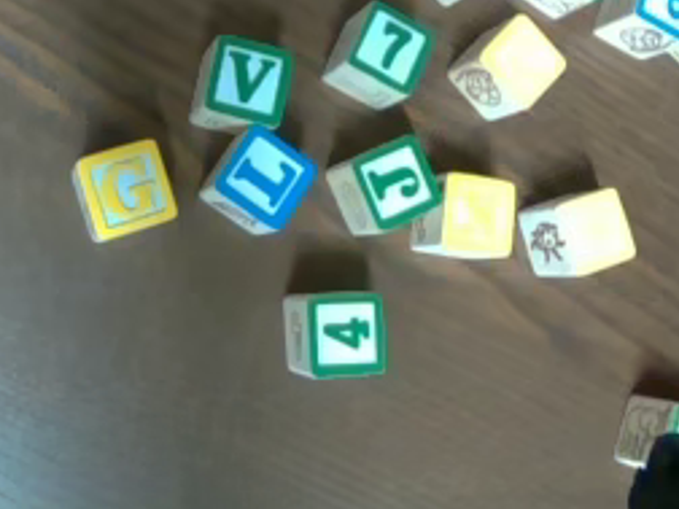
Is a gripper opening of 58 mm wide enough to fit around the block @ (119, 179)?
Yes

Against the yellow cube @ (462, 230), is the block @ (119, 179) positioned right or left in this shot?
left

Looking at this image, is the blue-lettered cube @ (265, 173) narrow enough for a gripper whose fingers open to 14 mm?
No

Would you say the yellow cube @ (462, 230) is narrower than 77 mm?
Yes

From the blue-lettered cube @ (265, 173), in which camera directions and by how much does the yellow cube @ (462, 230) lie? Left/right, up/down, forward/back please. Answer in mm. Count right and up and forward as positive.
78, -22, 17

